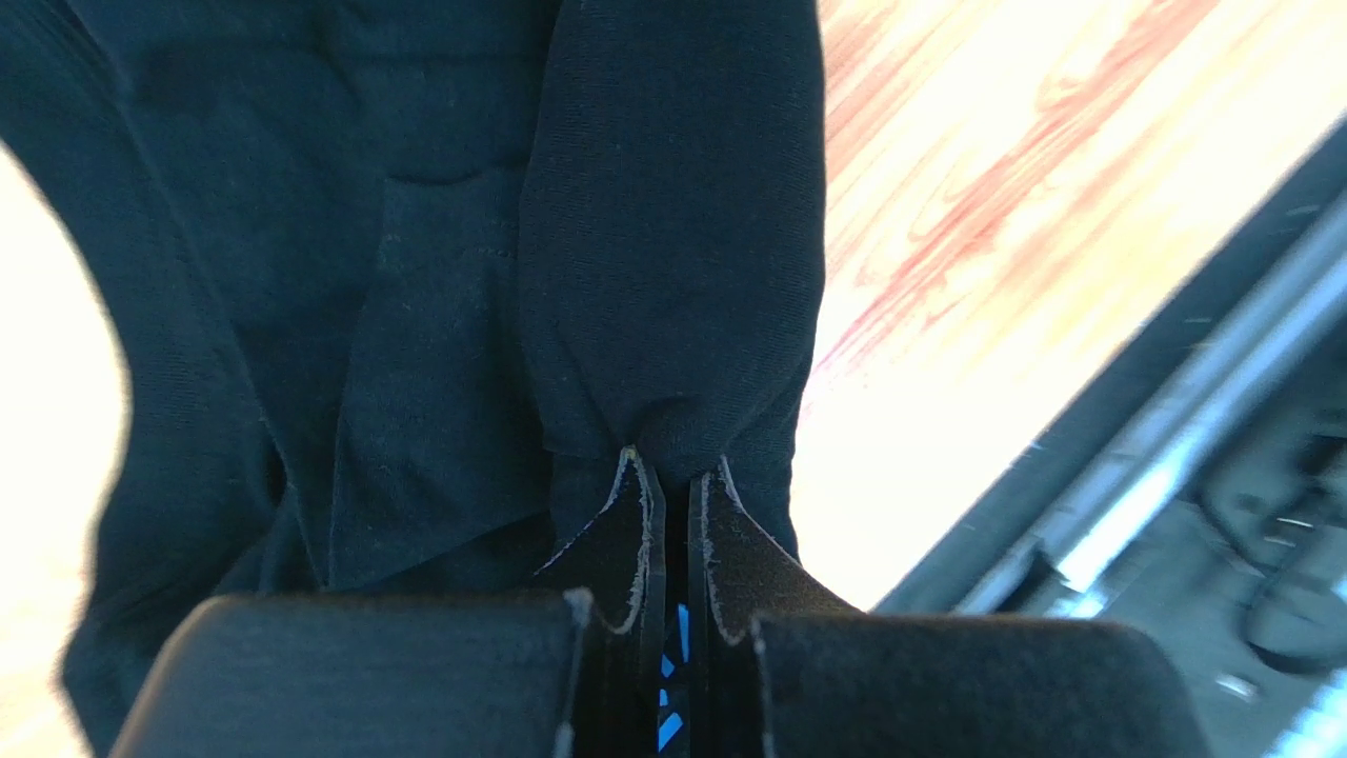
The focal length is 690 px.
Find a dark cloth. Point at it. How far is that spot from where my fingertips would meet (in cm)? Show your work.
Where the fingertips would meet: pixel (679, 473), depth ≈ 14.9 cm
Dark cloth: pixel (442, 217), depth ≈ 16.6 cm
Ahead = object depth - fingertip depth = 16.6 - 14.9 = 1.7 cm
Right of the fingertips ≈ -5.8 cm
Down from the fingertips ≈ -6.0 cm
Straight-line distance = √(ahead² + right² + down²) = √(1.7² + (-5.8)² + (-6.0)²) = 8.5 cm
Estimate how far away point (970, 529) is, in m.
0.219
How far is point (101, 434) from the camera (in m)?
0.163
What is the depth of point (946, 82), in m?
0.194
